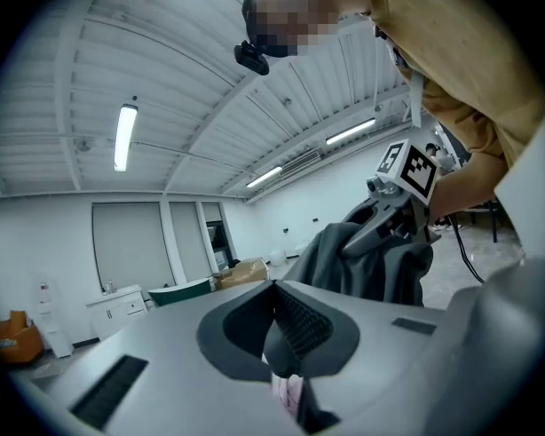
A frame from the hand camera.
(1) Of the surface at 292,162 and the surface at 200,130, which sits deeper in the scene?
Solution: the surface at 292,162
(2) Tell me if the surface at 183,210 is farther away than the surface at 155,251.
Solution: yes
(3) Is the surface at 164,181 in front of the surface at 242,92, as seen from the camera?
Solution: no
(4) Estimate the distance from the camera to the surface at 163,247. Answer in feet.
Solution: about 8.3 feet
